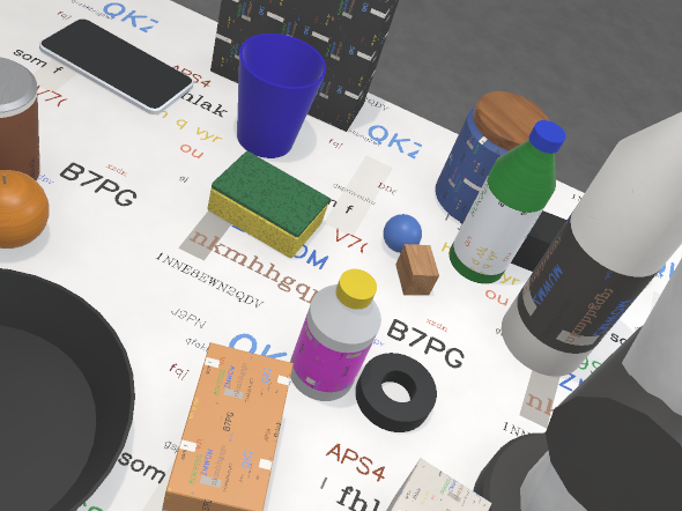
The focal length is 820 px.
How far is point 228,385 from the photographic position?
1.990 feet

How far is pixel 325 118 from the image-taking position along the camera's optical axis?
948 millimetres

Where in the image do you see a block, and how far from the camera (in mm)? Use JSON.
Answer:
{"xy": [416, 269], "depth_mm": 792}

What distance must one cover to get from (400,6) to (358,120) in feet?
5.176

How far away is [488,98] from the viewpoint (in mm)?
840

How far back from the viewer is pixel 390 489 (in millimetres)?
669

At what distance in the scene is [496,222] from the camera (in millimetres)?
783

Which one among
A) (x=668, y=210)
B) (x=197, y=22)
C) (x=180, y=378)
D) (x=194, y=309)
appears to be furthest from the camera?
(x=197, y=22)

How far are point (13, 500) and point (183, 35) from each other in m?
0.601

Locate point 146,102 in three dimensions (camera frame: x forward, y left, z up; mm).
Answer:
(887, 210, 165)

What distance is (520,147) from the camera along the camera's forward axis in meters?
0.752

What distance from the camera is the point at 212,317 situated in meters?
0.736

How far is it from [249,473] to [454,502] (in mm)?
152

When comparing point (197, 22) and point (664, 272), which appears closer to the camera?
point (664, 272)

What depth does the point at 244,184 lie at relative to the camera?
31.53 inches

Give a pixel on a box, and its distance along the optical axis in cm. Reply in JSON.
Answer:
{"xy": [227, 444], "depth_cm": 57.6}

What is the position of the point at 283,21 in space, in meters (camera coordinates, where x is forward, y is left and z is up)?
(0.881, 0.061, 0.251)

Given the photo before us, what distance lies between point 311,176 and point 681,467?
0.514m

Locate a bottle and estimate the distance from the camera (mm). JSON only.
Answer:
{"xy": [508, 206], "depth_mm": 766}

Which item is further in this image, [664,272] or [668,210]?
[664,272]
